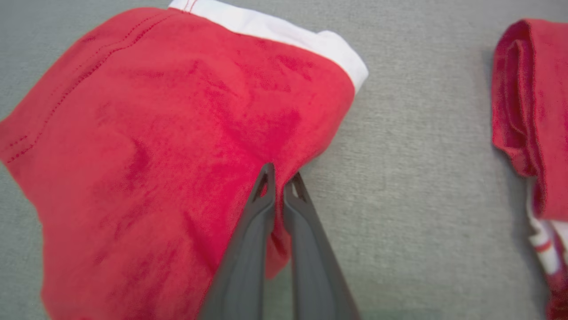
- The surface at (42,45) from the surface at (469,139), distance?
Options: 36.2 centimeters | 62.7 centimeters
- 36.2 centimeters
- Can you tell how much farther the camera is from the surface at (42,45) than from the surface at (436,81)?
Options: 7.2 centimeters | 5.0 centimeters
- 5.0 centimeters
- From the camera, how far is the surface at (504,110)?
Options: 12.8 centimeters | 7.7 centimeters
- 12.8 centimeters
- Using depth, how far is the surface at (370,162) from the surface at (436,81)?
Options: 15.4 centimeters | 7.9 centimeters | 29.9 centimeters
- 7.9 centimeters
- Give me the range from the camera to the surface at (225,66).
Options: 27.4 centimeters | 14.8 centimeters | 8.0 centimeters | 4.3 centimeters
- 14.8 centimeters
- how far is the surface at (225,66) from the surface at (441,21) in real life
Options: 17.6 centimeters | 27.9 centimeters | 44.4 centimeters | 11.0 centimeters
- 17.6 centimeters
- Guess how far the surface at (469,139) is from the lens.
Options: 27.0 centimeters | 2.8 centimeters | 6.0 centimeters | 12.7 centimeters
- 12.7 centimeters
